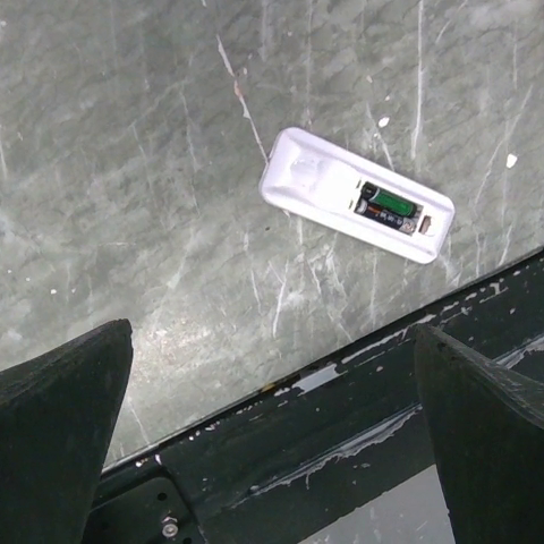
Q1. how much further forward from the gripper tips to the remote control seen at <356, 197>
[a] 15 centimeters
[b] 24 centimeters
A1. [a]

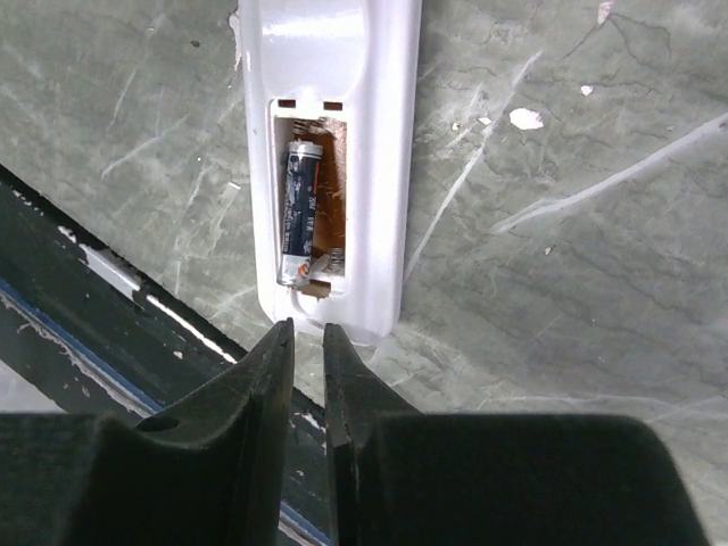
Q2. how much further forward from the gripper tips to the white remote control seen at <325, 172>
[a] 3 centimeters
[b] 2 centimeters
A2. [a]

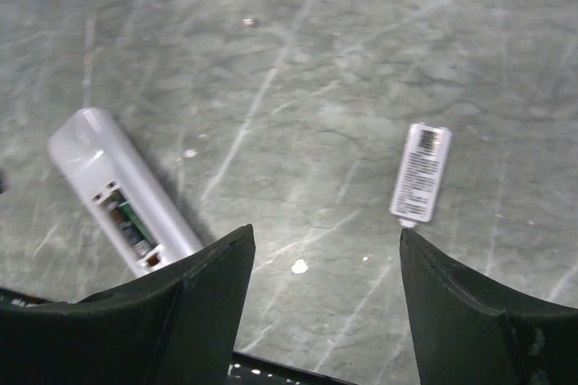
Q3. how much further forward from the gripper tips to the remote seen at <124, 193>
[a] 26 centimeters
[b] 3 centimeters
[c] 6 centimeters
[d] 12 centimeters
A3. [c]

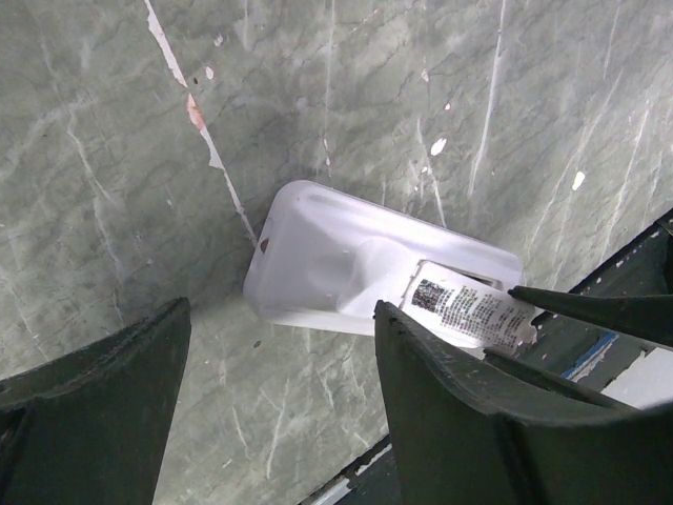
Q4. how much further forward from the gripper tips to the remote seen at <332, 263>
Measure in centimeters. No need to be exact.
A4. 1 centimeter

